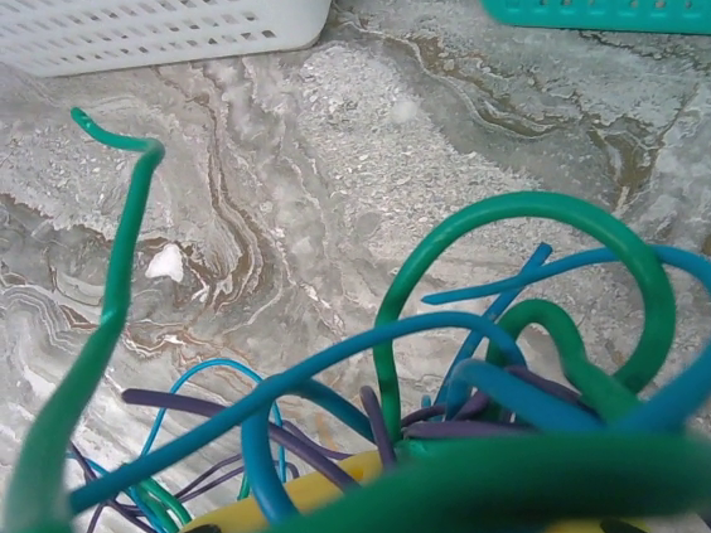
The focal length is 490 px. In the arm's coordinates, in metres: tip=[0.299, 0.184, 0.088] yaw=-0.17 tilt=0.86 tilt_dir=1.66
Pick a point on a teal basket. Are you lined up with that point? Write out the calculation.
Teal basket: pixel (696, 8)
Where the gripper would land if it went straight down: (476, 475)
Offset right in the picture: about 0.090 m
Offset up in the picture: about 0.145 m
Picture right, in the arm's axes = (cos(yaw), sin(yaw)) = (cos(-0.17), sin(-0.17)) = (0.986, -0.169)
Picture up, in the arm's axes = (-sin(yaw), cos(yaw)) = (0.169, 0.986)
Move = offset right * picture right + offset up * picture up = 0.090 * (0.986, -0.169) + 0.145 * (0.169, 0.986) = (0.113, 0.128) m
Target = tip + move = (0.299, 0.184) + (0.113, 0.128) = (0.412, 0.312) m
Distance to move = sqrt(0.113^2 + 0.128^2) = 0.171 m
Lined up (within 0.02 m)? 0.171 >= 0.02, so no
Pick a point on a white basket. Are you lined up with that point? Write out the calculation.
White basket: pixel (73, 27)
Where the gripper would land if it went straight down: (476, 475)
Offset right in the picture: about -0.164 m
Offset up in the picture: about 0.195 m
Picture right, in the arm's axes = (cos(yaw), sin(yaw)) = (cos(-0.17), sin(-0.17)) = (0.986, -0.169)
Picture up, in the arm's axes = (-sin(yaw), cos(yaw)) = (0.169, 0.986)
Move = offset right * picture right + offset up * picture up = -0.164 * (0.986, -0.169) + 0.195 * (0.169, 0.986) = (-0.129, 0.220) m
Target = tip + move = (0.299, 0.184) + (-0.129, 0.220) = (0.170, 0.404) m
Distance to move = sqrt((-0.129)^2 + 0.220^2) = 0.255 m
Lined up (within 0.02 m)? 0.255 >= 0.02, so no
